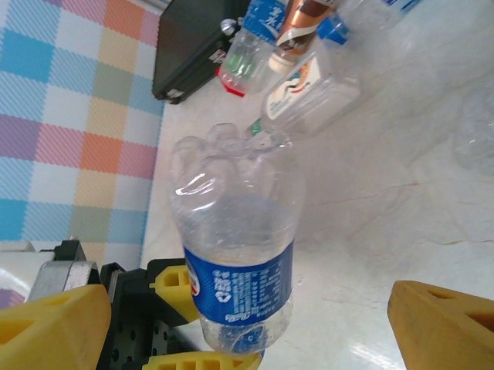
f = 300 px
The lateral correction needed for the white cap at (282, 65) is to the right.
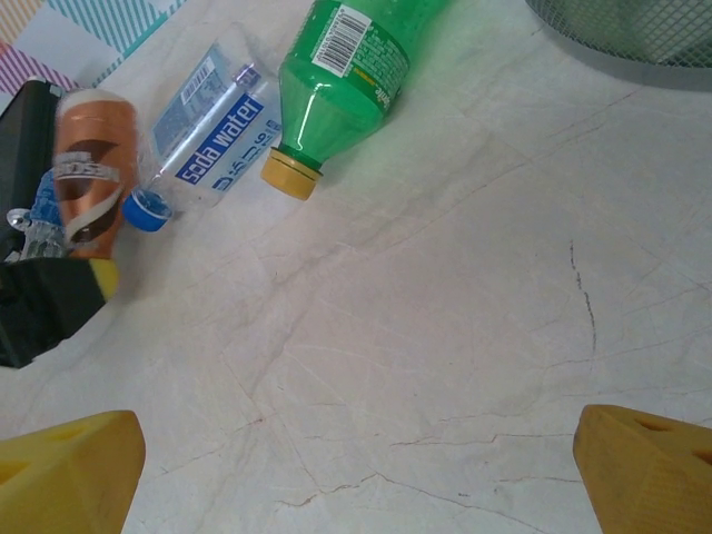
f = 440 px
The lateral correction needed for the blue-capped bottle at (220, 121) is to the left.
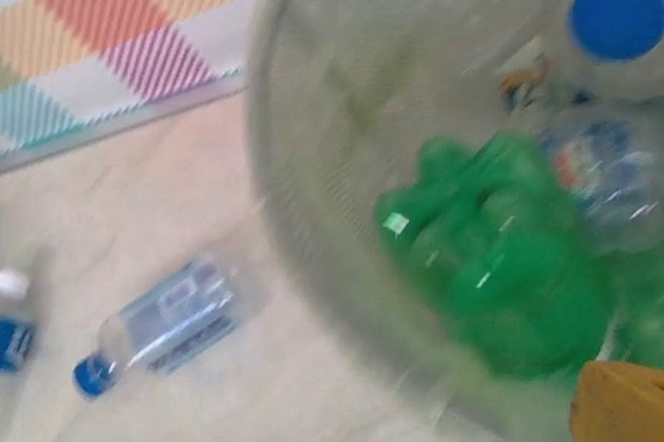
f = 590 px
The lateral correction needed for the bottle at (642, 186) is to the right.
